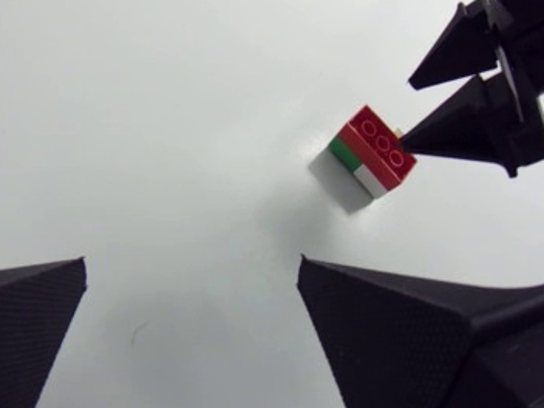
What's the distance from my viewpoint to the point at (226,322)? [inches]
About 9.2 in.
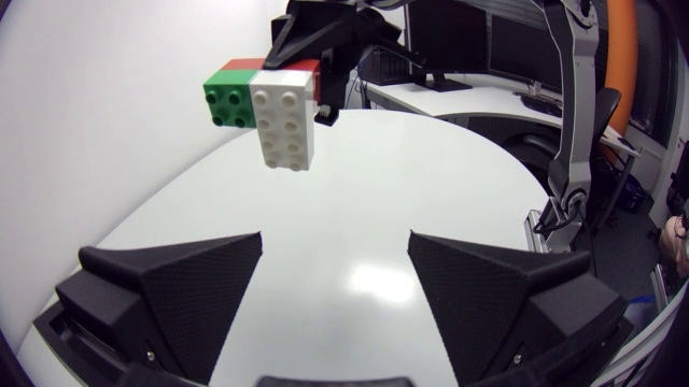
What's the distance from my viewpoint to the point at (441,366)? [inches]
About 8.1 in.
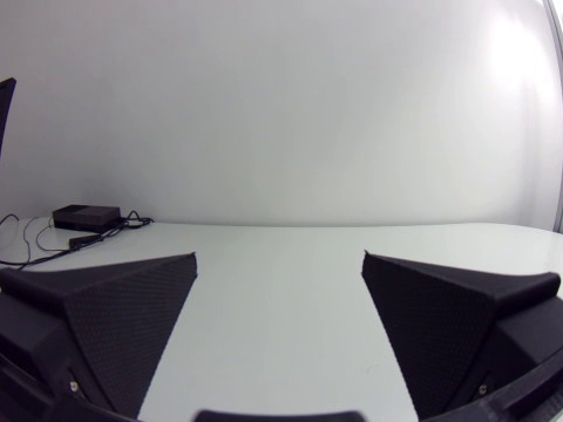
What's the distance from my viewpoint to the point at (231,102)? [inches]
About 28.2 in.
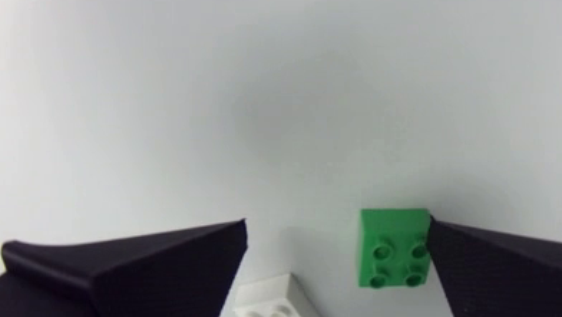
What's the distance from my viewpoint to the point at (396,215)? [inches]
About 5.3 in.
